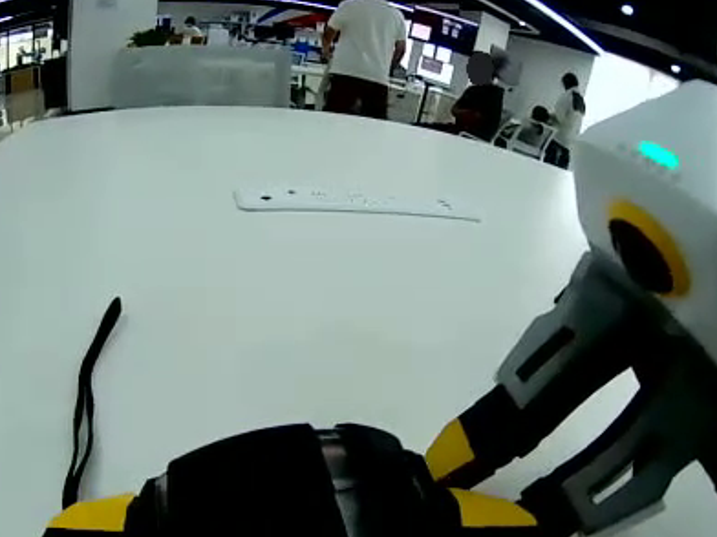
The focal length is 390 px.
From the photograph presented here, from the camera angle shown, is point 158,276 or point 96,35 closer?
point 158,276

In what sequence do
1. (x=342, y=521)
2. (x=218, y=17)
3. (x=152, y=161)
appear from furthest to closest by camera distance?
(x=218, y=17)
(x=152, y=161)
(x=342, y=521)

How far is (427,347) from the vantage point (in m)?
0.242

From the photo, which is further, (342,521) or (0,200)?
(0,200)

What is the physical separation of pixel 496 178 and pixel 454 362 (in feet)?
2.084

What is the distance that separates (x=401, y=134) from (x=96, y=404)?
35.10 inches

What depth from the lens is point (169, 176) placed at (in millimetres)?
398

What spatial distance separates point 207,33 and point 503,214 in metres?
5.858

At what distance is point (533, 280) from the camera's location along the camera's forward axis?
376mm

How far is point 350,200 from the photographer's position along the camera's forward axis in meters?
0.431

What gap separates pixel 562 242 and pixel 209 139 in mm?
564

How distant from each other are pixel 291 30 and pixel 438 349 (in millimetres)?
6228

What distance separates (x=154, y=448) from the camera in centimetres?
13.7

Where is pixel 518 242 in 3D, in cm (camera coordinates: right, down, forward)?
(20.5, -3.9, 46.2)

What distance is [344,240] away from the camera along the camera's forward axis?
0.342 m

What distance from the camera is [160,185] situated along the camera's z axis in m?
0.370

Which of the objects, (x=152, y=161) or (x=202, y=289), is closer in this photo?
(x=202, y=289)

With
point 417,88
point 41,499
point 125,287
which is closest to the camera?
point 41,499

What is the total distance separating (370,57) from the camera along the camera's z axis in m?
2.560

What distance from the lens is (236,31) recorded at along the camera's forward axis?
495.2 cm

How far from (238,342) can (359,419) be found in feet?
0.266

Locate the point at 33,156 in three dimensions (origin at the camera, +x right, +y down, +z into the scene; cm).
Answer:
(-48.9, -20.2, 42.0)

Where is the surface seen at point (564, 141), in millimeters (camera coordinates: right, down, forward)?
(2427, -1546, 3865)
